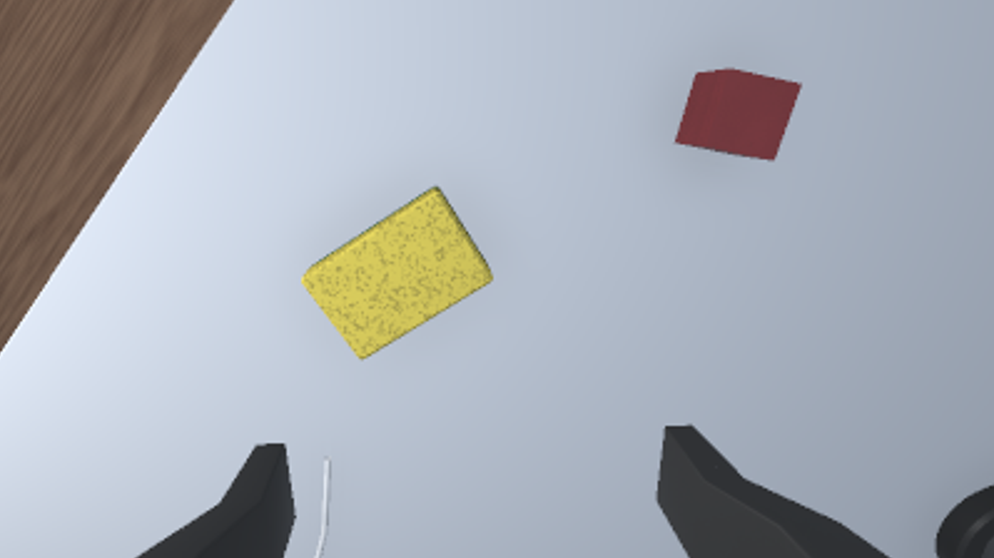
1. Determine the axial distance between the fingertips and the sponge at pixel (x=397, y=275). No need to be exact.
19 cm
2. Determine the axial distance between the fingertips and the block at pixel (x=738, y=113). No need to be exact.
18 cm
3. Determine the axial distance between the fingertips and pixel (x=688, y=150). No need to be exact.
22 cm
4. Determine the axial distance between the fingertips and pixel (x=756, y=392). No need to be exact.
22 cm
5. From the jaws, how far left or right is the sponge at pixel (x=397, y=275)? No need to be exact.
3 cm left
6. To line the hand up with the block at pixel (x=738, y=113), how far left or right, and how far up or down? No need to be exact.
15 cm right, 8 cm up
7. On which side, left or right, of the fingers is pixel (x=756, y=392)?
right
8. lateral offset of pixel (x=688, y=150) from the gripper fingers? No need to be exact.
15 cm right
